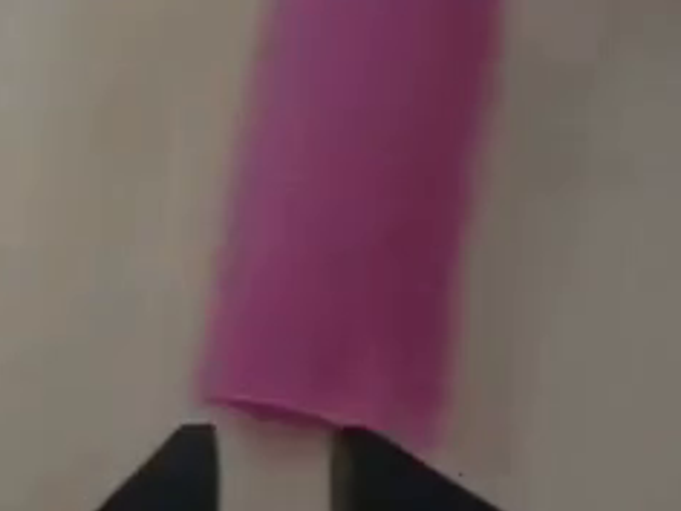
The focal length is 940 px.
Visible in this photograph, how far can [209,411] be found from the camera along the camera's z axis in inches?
8.10

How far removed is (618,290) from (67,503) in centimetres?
12.9

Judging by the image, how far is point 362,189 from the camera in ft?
0.597

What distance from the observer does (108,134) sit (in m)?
0.230

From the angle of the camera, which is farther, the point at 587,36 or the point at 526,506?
the point at 587,36

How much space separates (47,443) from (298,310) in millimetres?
73

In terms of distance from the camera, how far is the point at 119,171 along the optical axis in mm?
226

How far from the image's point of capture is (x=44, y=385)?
209mm

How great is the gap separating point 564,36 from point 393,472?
0.534ft

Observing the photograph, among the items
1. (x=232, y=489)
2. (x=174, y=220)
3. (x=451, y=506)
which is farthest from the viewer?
(x=174, y=220)

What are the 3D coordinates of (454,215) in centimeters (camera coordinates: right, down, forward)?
(2.2, -0.8, 19.5)

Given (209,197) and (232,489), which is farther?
(209,197)

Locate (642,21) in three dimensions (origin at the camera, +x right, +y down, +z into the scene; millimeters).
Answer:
(68, -53, 232)

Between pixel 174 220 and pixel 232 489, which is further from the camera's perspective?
pixel 174 220

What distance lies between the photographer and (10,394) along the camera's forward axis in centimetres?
20.9

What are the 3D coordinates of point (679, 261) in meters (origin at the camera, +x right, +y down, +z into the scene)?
(0.071, 0.002, 0.213)

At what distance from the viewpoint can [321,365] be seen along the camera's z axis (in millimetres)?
174

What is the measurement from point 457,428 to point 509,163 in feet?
0.203

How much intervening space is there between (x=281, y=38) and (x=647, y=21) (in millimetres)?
88

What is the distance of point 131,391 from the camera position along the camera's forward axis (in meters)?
0.208

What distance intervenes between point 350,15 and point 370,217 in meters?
0.043

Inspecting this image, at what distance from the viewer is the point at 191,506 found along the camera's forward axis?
0.265 feet

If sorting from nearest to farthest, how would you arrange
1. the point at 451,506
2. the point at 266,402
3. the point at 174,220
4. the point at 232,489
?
the point at 451,506 → the point at 266,402 → the point at 232,489 → the point at 174,220
